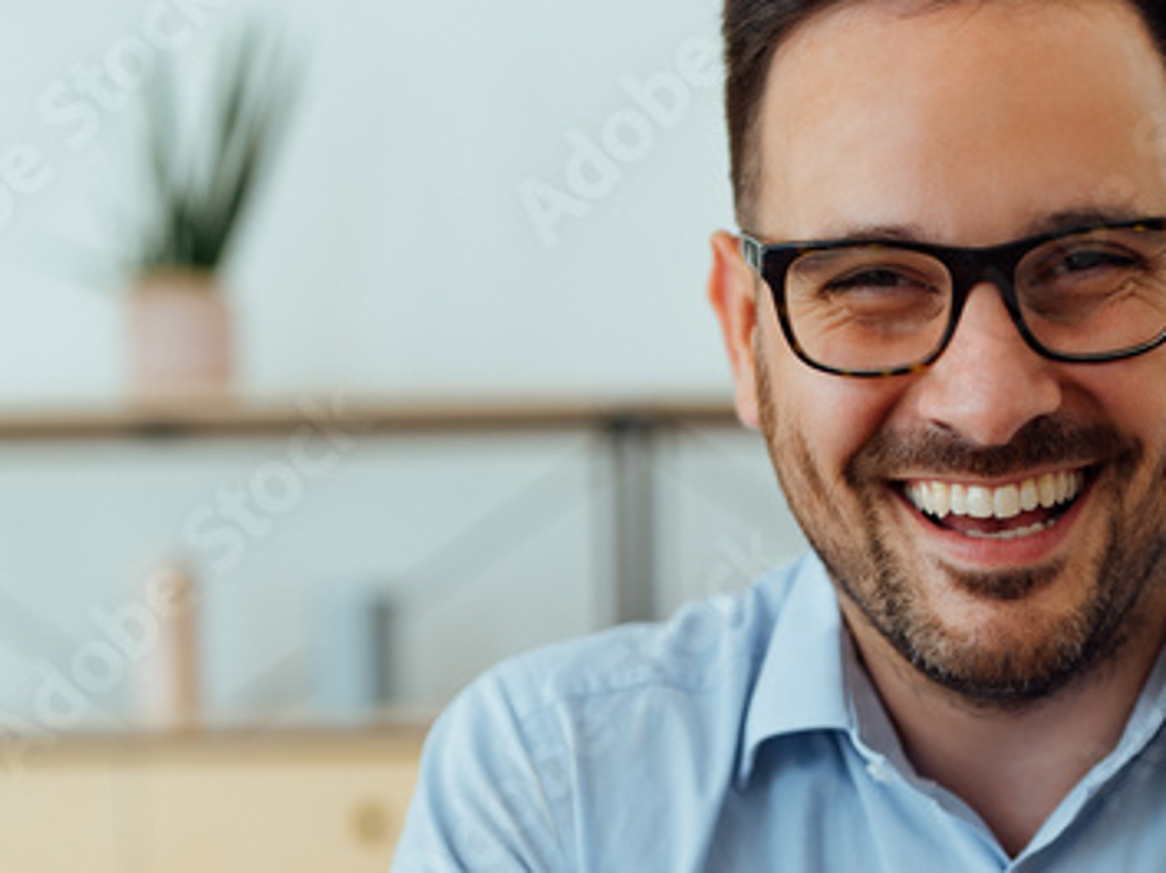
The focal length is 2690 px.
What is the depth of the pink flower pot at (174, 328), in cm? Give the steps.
Edge pixels: (180, 270), (180, 401)
Physical size: about 14.8 cm
Size in the image = 401 - 270 = 131 px
Distance = focal length * physical size / size in the image = 2690 * 14.8 / 131 = 303.9 cm
